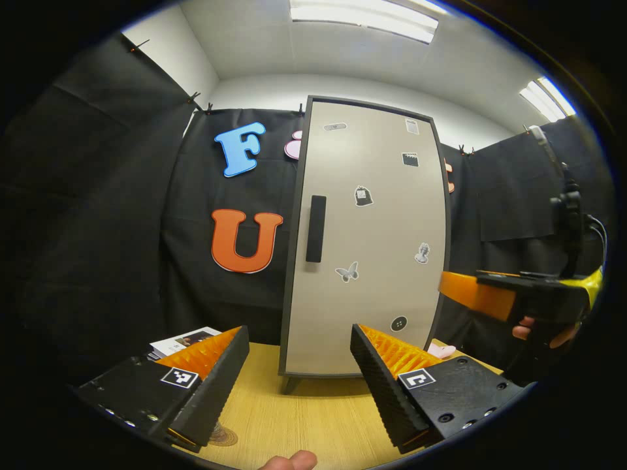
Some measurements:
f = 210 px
Input: What's the distance between the surface at column 133, row 281 and the surface at column 257, row 273, in centimeters?
Output: Roughly 56.3 centimetres
Input: Let me know the depth of the surface at column 236, row 85. Use centimeters.
Output: Roughly 101.1 centimetres
Input: From the camera's point of view, which is nearer: the surface at column 166, row 158 or the surface at column 133, row 281?
Output: The surface at column 133, row 281
Input: For this image, is the camera closer to the surface at column 352, row 91 or not, when compared with the surface at column 257, row 273? True or false?
Output: False
